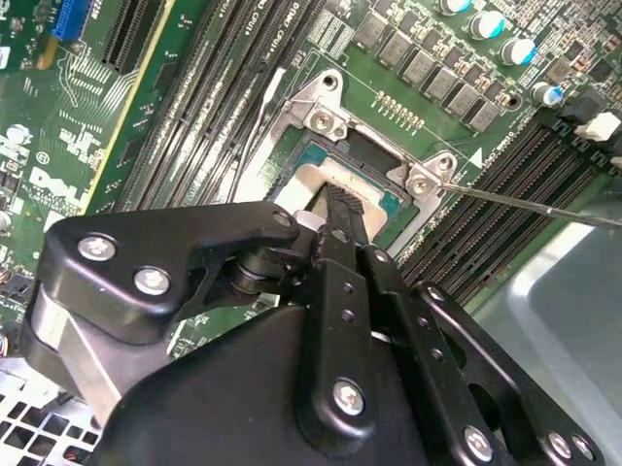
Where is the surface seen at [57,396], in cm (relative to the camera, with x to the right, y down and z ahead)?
(-15.4, 10.2, 23.3)

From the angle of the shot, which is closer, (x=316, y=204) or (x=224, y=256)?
(x=224, y=256)

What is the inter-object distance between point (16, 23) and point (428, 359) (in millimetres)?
143

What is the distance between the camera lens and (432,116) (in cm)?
14.8

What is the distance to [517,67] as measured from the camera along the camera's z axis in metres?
0.139

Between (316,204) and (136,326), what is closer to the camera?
(136,326)

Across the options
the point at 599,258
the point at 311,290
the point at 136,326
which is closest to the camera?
the point at 136,326

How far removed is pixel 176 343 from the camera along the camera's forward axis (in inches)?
7.96

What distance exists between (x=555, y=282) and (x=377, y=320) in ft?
0.343

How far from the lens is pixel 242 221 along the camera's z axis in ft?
0.341

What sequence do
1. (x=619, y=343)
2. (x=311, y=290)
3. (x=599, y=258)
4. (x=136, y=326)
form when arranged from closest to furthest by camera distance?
(x=136, y=326), (x=311, y=290), (x=619, y=343), (x=599, y=258)

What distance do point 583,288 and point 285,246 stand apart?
0.410 ft

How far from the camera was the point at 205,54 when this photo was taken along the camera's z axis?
0.138 meters

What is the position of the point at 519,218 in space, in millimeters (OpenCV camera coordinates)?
(91, -5, 166)

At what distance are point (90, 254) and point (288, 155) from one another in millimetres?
97

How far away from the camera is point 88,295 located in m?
0.065

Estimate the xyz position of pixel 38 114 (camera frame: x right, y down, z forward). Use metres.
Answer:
(-0.106, -0.046, 0.149)

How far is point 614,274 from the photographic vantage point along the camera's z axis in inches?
5.68

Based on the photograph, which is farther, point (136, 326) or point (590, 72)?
point (590, 72)

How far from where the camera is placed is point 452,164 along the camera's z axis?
0.508 ft

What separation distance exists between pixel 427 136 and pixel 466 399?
0.339ft

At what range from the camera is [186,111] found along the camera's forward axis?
146 millimetres

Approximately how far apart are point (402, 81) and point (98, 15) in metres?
0.111
